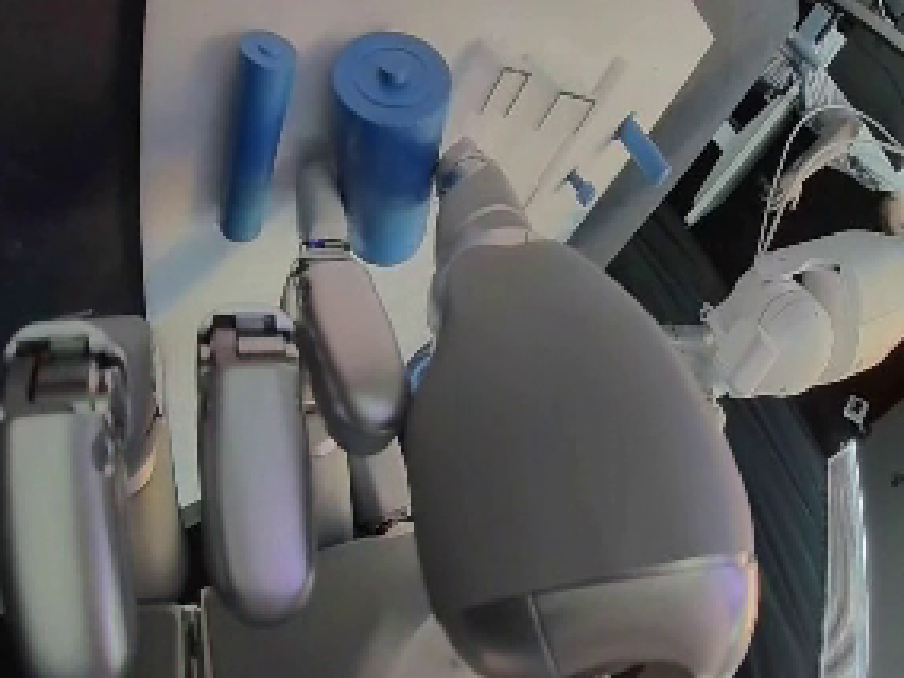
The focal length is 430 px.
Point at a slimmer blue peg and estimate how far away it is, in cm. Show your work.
Pixel: (253, 135)
Edges: (243, 238), (270, 33)
Span in the image = sqrt((270 - 243)^2 + (238 - 33)^2) = 207 px
Actual span: about 4.8 cm
Depth = focal length * actual span / span in the image = 430 * 4.8 / 207 = 10.0 cm
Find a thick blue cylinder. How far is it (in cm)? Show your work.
Pixel: (389, 144)
Edges: (335, 149), (440, 149)
Span in the image = 440 - 335 = 105 px
Actual span: about 2.8 cm
Depth = focal length * actual span / span in the image = 430 * 2.8 / 105 = 11.5 cm
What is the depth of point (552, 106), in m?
0.170
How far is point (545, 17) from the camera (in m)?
0.157
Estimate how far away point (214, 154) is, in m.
0.112
